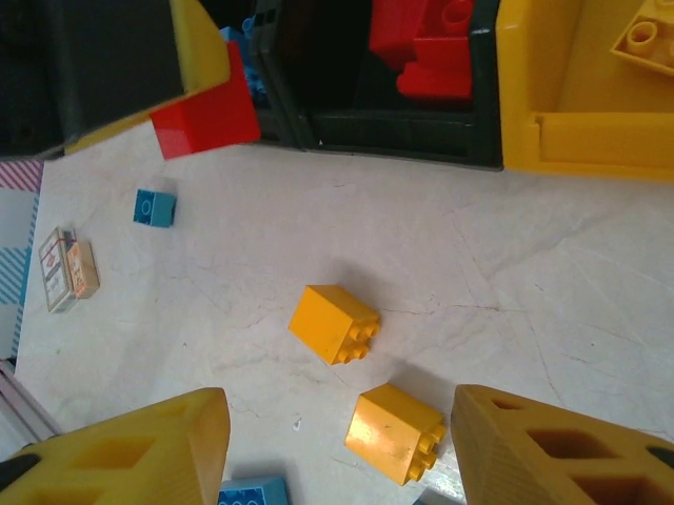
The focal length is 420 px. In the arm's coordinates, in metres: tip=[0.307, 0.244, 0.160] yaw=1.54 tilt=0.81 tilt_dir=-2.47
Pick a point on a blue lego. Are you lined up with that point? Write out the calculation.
Blue lego: at (155, 207)
Going straight down, the gripper lands at: (497, 349)
Error right in the image ≈ -0.279 m
Error up in the image ≈ 0.110 m
Image right, in the arm's axes = (cos(yaw), sin(yaw)) = (cos(1.54), sin(1.54)) = (0.031, 1.000)
Image up, in the arm's axes = (-sin(yaw), cos(yaw)) = (-1.000, 0.031)
Move = error right × image right + error up × image up = -0.279 × (0.031, 1.000) + 0.110 × (-1.000, 0.031) = (-0.119, -0.276) m
Target = tip + move = (0.307, 0.244) + (-0.119, -0.276) = (0.188, -0.032) m
Distance to move = √((-0.119)² + (-0.276)²) = 0.301 m
Lined up (within 0.02 m)? 0.301 ≥ 0.02, so no
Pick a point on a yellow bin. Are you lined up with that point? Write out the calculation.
Yellow bin: at (602, 134)
Going straight down, the gripper lands at: (497, 349)
Error right in the image ≈ 0.054 m
Error up in the image ≈ 0.087 m
Image right, in the arm's axes = (cos(yaw), sin(yaw)) = (cos(1.54), sin(1.54)) = (0.031, 1.000)
Image up, in the arm's axes = (-sin(yaw), cos(yaw)) = (-1.000, 0.031)
Move = error right × image right + error up × image up = 0.054 × (0.031, 1.000) + 0.087 × (-1.000, 0.031) = (-0.085, 0.057) m
Target = tip + move = (0.307, 0.244) + (-0.085, 0.057) = (0.222, 0.301) m
Distance to move = √((-0.085)² + 0.057²) = 0.102 m
Lined up (within 0.02 m)? 0.102 ≥ 0.02, so no
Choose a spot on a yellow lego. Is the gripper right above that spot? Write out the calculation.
Yellow lego: at (331, 321)
Going straight down, the gripper lands at: (497, 349)
Error right in the image ≈ -0.083 m
Error up in the image ≈ 0.014 m
Image right, in the arm's axes = (cos(yaw), sin(yaw)) = (cos(1.54), sin(1.54)) = (0.031, 1.000)
Image up, in the arm's axes = (-sin(yaw), cos(yaw)) = (-1.000, 0.031)
Move = error right × image right + error up × image up = -0.083 × (0.031, 1.000) + 0.014 × (-1.000, 0.031) = (-0.017, -0.083) m
Target = tip + move = (0.307, 0.244) + (-0.017, -0.083) = (0.290, 0.161) m
Distance to move = √((-0.017)² + (-0.083)²) = 0.085 m
Lined up (within 0.02 m)? 0.085 ≥ 0.02, so no
